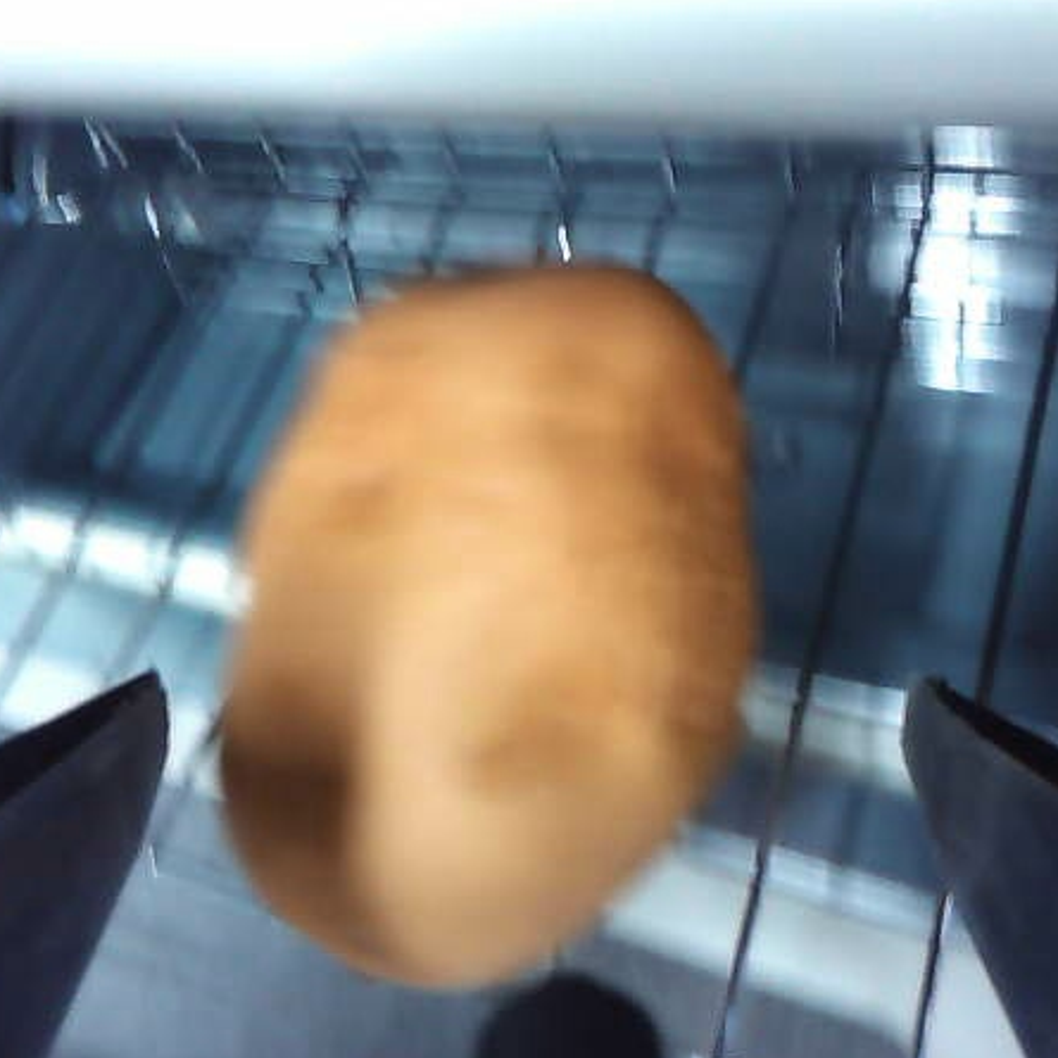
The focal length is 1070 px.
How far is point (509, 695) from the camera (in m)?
0.098
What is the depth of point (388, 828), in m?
0.097
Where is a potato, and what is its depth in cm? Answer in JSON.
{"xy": [490, 616], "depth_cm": 9.9}
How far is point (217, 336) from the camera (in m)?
0.283
